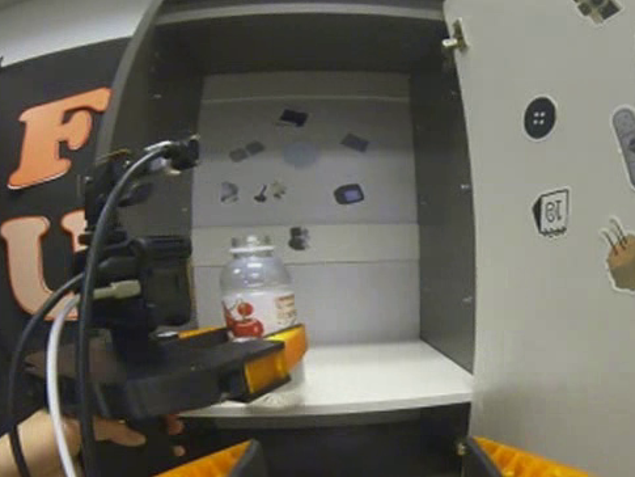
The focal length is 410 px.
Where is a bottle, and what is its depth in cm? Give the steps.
Position in the image: (261, 312)
Opposite edges: (221, 293), (288, 279)
Size in pixels = sqrt((288 - 221)^2 + (293 - 279)^2) = 68 px
Real size: about 6.2 cm
Distance = focal length * real size / size in pixels = 410 * 6.2 / 68 = 37.4 cm
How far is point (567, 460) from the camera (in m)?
0.248
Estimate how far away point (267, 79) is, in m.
0.681
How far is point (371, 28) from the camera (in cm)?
48.9
